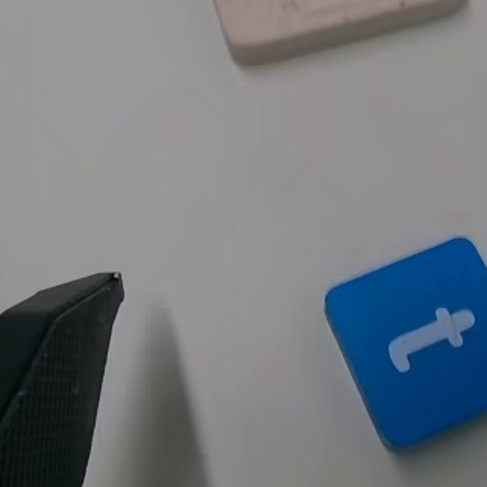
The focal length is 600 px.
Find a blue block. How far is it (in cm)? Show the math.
Location: (439, 352)
Opposite edges: (399, 261), (469, 419)
Apparent size = √((469 - 399)² + (419 - 261)²) = 173 px
True size ≈ 3.1 cm
Depth = focal length · true size / apparent size = 600 · 3.1 / 173 = 10.8 cm
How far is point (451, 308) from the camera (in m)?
0.110
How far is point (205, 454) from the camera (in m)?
0.114
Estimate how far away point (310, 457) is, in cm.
11.2
